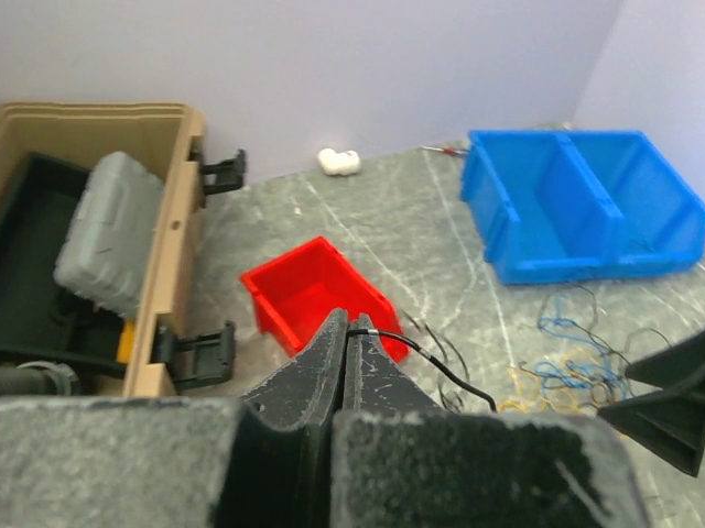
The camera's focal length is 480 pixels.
**How far from the camera would you say the point at 447,42 is, in inches? Leave out the unit.**
29.6

**How far from the camera would you say the point at 299,296 is, in inches? Leave out the unit.**
25.2

**How far from the camera would you say the point at 285,122 is, in inches? Leave out the unit.**
29.4

**How far from the camera would you say the point at 274,178 is, in inches? Leave out the unit.**
31.6

**How far from the camera would you say the point at 661,39 is, in inches? Leave out the unit.**
30.5

**How far from the camera would you say the point at 194,184 is, in inches? Leave out the unit.**
20.9

**How far away from the viewer does the point at 531,468 sit, in inches? Leave out the unit.**
1.2

